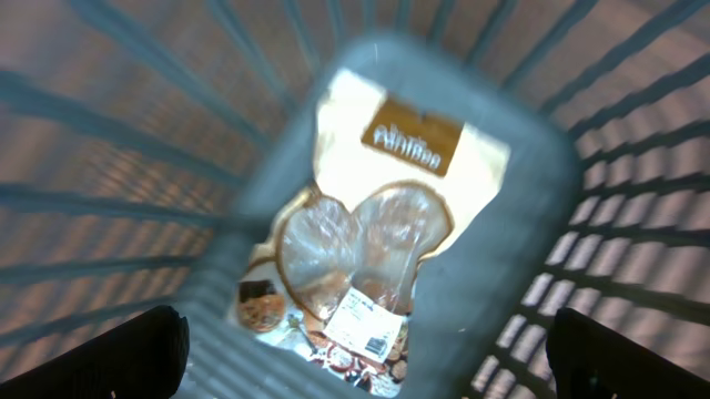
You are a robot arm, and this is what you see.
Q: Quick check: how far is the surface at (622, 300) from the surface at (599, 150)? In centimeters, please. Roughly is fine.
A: 12 centimeters.
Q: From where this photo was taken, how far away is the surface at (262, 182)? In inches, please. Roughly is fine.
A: 12 inches.
